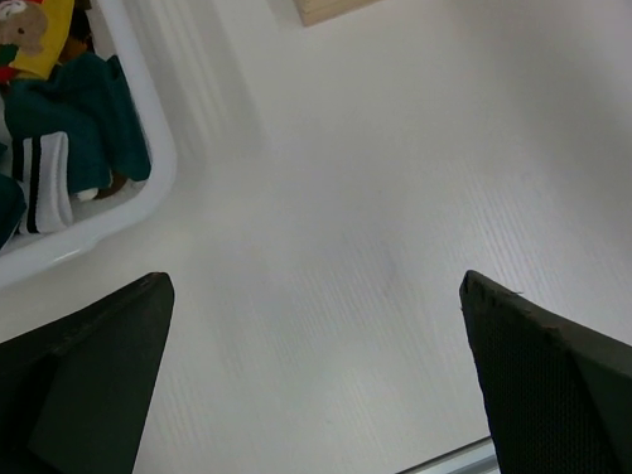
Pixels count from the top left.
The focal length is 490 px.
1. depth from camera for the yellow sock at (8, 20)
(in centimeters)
I'd estimate 31.8 centimeters.
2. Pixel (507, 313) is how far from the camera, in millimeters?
Pixel (507, 313) sits about 112 millimeters away.
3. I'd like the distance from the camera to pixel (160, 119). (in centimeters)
Looks like 28.0 centimeters.
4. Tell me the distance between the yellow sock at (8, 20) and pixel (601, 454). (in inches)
Best guess: 15.3 inches.
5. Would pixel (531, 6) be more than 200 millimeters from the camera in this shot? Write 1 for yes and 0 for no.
1
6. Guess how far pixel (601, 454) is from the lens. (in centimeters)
Close to 7.6 centimeters.
